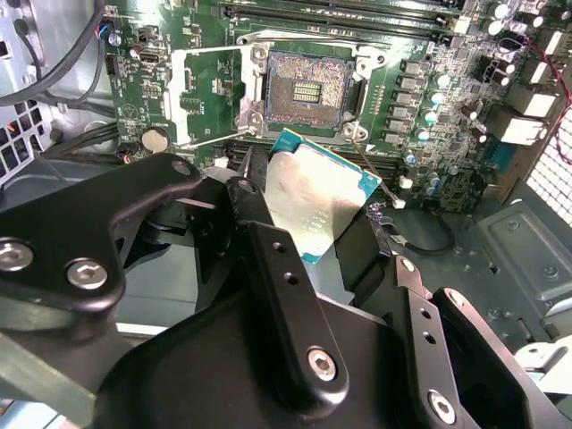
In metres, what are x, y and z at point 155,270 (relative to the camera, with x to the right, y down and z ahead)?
(-0.080, 0.036, 0.220)

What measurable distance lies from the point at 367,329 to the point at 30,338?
0.228 ft

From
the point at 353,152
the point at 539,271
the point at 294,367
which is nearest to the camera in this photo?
the point at 294,367

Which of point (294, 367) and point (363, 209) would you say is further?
point (363, 209)

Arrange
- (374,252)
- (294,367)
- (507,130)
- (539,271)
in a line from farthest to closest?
(507,130)
(539,271)
(374,252)
(294,367)

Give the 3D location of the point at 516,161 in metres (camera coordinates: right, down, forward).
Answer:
(0.174, -0.038, 0.263)

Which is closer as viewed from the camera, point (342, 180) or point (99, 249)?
point (99, 249)

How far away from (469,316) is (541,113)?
0.201 metres

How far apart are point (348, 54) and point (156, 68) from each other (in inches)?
5.28

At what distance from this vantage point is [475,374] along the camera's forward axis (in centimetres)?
9.1

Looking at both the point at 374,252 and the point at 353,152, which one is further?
the point at 353,152

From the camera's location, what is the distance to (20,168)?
0.260 metres

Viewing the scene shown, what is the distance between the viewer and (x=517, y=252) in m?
0.227

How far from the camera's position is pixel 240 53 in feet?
0.795

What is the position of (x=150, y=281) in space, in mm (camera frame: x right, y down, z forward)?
(-80, 41, 211)

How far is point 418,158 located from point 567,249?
0.380 feet

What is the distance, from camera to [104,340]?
0.063 m

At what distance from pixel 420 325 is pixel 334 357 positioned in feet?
0.106

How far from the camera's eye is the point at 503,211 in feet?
0.831

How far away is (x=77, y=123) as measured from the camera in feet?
0.961

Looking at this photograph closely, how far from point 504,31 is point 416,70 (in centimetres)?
5.8

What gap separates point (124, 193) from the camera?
86 millimetres

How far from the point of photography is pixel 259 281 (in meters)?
0.078
